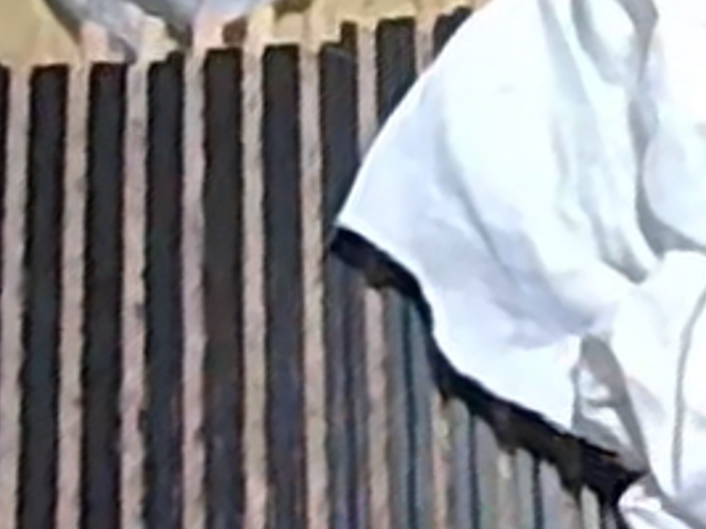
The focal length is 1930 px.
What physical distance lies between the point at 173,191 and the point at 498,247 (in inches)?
3.68

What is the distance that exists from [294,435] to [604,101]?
0.371 feet

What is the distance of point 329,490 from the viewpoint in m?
0.483

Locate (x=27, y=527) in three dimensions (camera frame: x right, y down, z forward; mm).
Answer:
(-78, 64, 485)

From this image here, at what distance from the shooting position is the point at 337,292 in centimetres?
49.7

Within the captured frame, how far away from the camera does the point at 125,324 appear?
49.9 centimetres

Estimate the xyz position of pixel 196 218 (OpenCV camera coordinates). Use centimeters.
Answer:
(-4.0, -1.2, 50.8)

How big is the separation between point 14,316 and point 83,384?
0.085ft

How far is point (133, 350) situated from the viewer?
0.498 metres

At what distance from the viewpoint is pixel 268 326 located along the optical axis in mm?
497

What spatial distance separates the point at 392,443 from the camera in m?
0.483

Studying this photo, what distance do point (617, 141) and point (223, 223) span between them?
0.107 meters

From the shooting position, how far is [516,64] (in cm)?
47.9

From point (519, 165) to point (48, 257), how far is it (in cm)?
12.4

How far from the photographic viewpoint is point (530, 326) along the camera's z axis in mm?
467

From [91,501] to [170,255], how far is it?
0.216 ft

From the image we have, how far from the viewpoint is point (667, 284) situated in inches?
17.34

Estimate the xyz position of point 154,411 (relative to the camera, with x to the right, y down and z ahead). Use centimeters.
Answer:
(-4.9, 3.6, 49.2)
